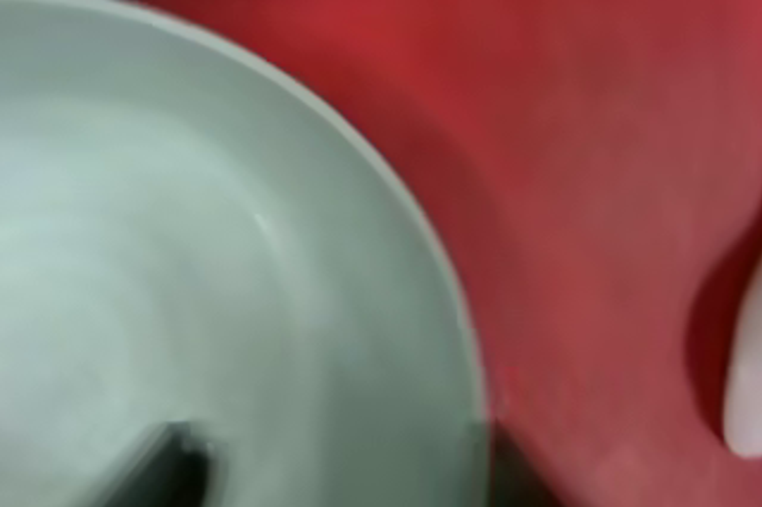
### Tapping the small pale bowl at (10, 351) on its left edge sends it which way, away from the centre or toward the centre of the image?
toward the centre

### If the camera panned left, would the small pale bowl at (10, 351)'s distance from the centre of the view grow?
no

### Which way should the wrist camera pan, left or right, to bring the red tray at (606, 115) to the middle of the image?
right

